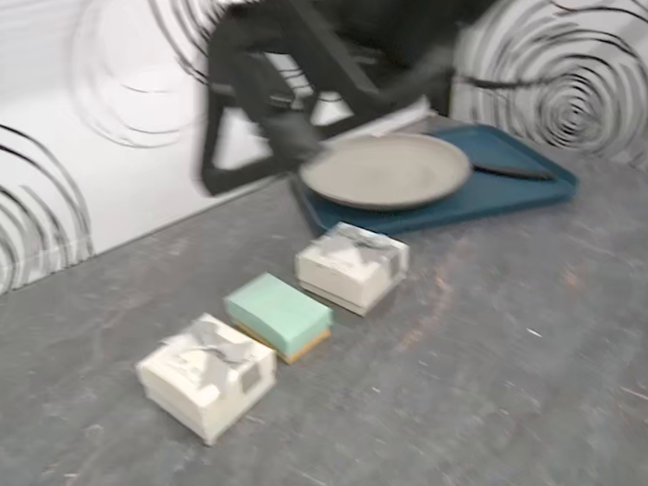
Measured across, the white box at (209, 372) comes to 0.078 m.
